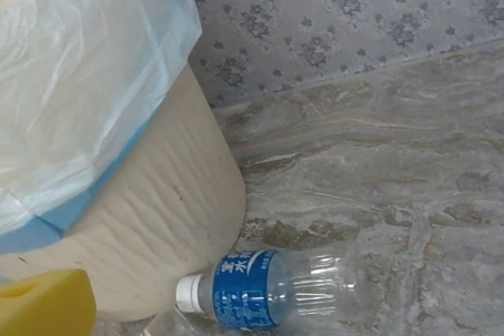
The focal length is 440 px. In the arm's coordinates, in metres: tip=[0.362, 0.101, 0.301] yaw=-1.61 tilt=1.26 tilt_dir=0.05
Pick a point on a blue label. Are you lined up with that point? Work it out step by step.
Blue label: at (241, 307)
Spot straight below the gripper: below the picture
Offset right in the picture ≈ -0.114 m
Offset up in the picture ≈ 0.101 m
Picture right, in the arm's axes = (cos(yaw), sin(yaw)) = (cos(-1.61), sin(-1.61)) = (-0.039, -0.999)
Picture up, in the arm's axes = (-sin(yaw), cos(yaw)) = (0.999, -0.039)
Move = offset right × picture right + offset up × picture up = -0.114 × (-0.039, -0.999) + 0.101 × (0.999, -0.039) = (0.105, 0.110) m
Target = tip + move = (0.362, 0.101) + (0.105, 0.110) = (0.467, 0.211) m
Length of the move = √(0.105² + 0.110²) = 0.152 m
Lined up (within 0.02 m)? 0.152 ≥ 0.02, so no
